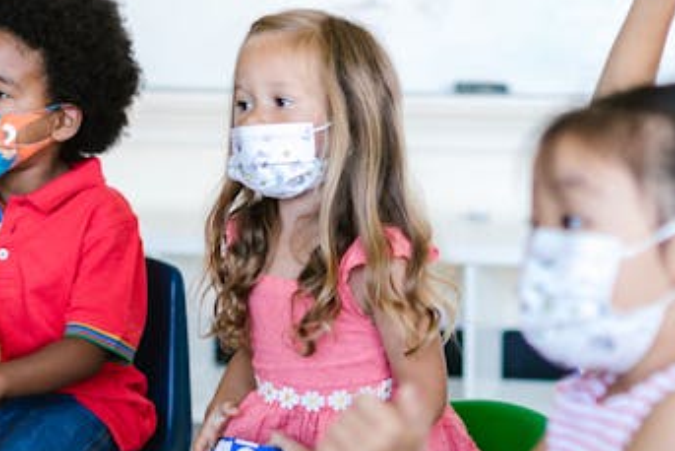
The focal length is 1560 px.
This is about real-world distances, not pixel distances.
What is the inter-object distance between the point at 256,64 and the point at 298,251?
0.81 feet

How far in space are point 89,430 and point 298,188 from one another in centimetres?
46

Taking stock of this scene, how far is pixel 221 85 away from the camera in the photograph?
432 centimetres

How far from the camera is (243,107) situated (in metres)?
2.02

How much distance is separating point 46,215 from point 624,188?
1319 millimetres

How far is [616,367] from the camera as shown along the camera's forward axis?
3.83 feet

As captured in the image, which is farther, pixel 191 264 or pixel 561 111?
pixel 191 264

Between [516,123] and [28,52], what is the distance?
2091 mm

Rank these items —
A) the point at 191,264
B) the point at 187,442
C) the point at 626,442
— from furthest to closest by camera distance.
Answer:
the point at 191,264, the point at 187,442, the point at 626,442

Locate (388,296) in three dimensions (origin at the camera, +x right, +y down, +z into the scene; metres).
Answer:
(0.06, 0.09, 1.93)

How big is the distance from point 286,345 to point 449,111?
226 cm

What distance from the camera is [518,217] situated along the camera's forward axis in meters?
4.29

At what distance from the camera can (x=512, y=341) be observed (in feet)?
14.6

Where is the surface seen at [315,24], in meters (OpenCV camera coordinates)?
(-0.03, -0.26, 2.02)

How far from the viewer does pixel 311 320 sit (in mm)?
1952

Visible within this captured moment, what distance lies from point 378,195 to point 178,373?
1.49 feet

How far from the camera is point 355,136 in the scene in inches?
79.5

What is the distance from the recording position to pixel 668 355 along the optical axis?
3.80 ft

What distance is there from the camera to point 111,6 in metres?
2.47

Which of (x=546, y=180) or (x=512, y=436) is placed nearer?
(x=546, y=180)

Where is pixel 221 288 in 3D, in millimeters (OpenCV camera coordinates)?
(-156, 85, 2096)

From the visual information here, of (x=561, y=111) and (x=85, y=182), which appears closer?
(x=561, y=111)

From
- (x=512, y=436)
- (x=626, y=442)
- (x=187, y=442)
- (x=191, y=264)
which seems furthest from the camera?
(x=191, y=264)
